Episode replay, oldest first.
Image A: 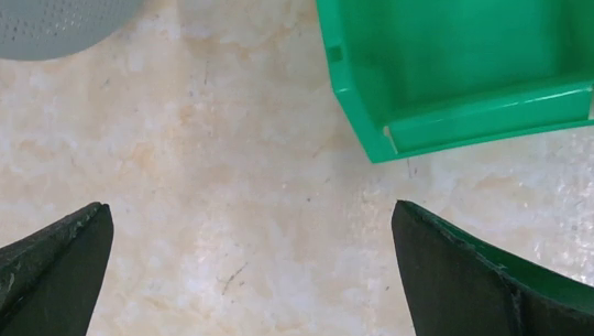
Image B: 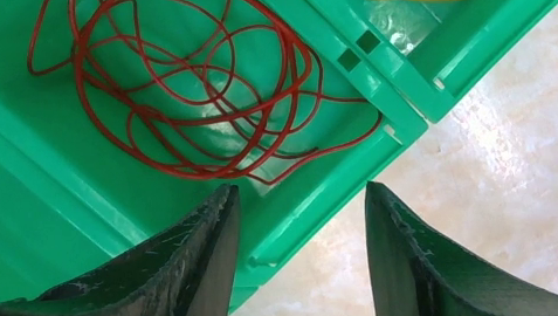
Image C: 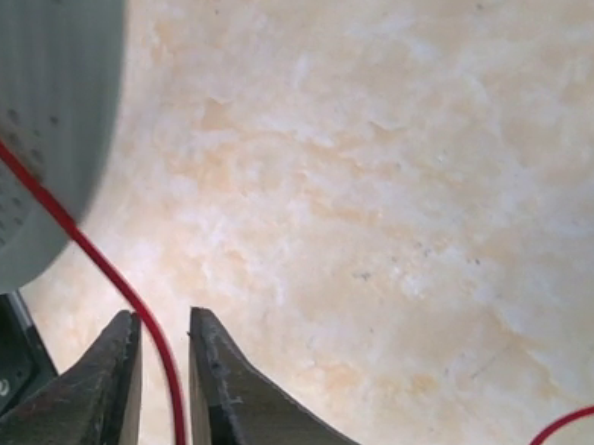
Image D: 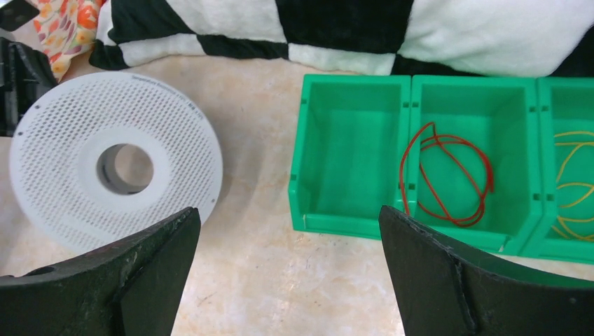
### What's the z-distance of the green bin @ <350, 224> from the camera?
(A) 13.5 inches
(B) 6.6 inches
(A)

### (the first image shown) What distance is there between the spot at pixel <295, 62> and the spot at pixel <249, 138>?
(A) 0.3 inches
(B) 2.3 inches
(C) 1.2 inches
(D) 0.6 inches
(B)

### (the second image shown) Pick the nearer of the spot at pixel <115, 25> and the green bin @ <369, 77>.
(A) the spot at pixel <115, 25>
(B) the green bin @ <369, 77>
(B)

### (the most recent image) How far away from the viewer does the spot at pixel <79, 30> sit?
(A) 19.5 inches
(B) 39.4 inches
(A)

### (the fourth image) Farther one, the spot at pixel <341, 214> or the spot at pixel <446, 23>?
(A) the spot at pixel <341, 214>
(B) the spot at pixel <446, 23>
(A)

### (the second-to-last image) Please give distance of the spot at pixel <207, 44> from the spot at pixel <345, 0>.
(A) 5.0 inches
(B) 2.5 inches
(A)

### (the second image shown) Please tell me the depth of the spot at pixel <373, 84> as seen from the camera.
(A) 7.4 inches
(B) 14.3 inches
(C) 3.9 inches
(A)

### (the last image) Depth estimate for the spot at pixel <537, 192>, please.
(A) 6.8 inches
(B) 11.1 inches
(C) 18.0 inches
(B)

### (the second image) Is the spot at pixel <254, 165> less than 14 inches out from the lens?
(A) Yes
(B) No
(A)

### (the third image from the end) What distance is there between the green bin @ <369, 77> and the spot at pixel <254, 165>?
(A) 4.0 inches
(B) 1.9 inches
(A)

